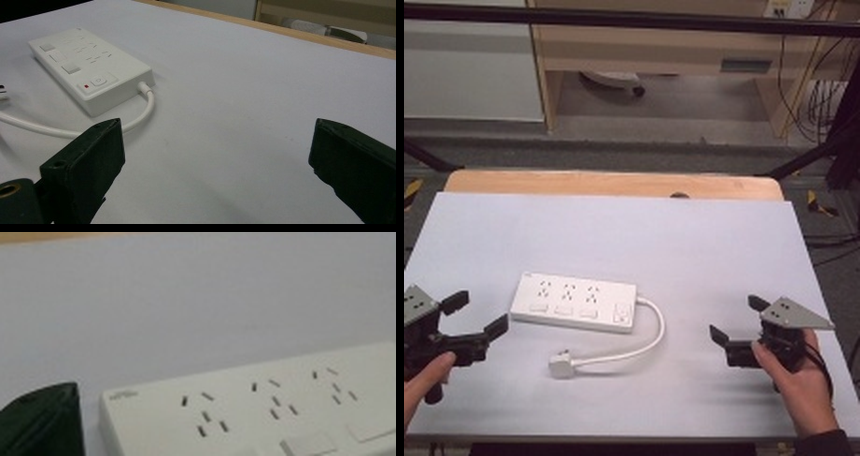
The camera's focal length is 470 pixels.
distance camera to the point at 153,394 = 0.257 m
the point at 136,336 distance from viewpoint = 0.339 m
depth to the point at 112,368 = 0.307 m
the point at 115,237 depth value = 0.456 m
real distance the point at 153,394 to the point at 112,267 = 0.187 m
